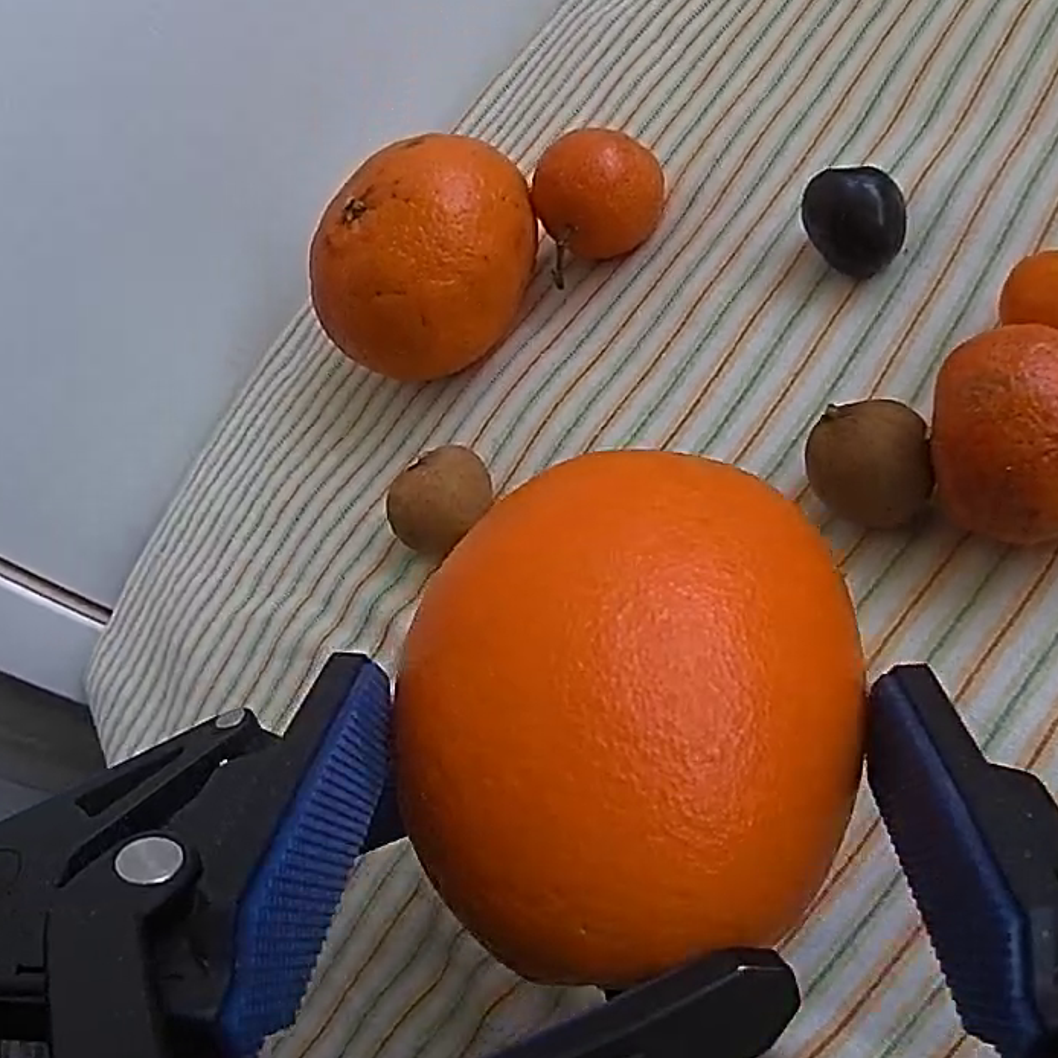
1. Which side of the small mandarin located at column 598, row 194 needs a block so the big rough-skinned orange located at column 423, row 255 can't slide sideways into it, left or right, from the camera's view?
Left
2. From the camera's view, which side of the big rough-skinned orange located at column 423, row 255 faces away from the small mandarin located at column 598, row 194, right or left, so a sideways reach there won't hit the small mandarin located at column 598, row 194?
Left
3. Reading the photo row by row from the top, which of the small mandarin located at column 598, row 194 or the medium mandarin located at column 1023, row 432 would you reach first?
The small mandarin
